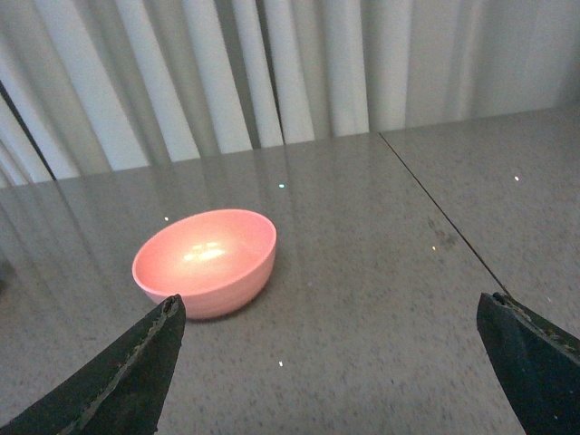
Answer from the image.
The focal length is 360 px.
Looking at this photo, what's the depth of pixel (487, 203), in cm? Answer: Around 43.6 cm.
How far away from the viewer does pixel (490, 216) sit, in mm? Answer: Around 413 mm.
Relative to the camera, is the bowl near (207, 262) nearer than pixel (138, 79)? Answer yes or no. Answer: Yes.
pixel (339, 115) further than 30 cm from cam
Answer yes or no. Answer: Yes.
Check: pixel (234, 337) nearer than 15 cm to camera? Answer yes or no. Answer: No.
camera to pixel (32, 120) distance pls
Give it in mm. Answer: Around 683 mm.
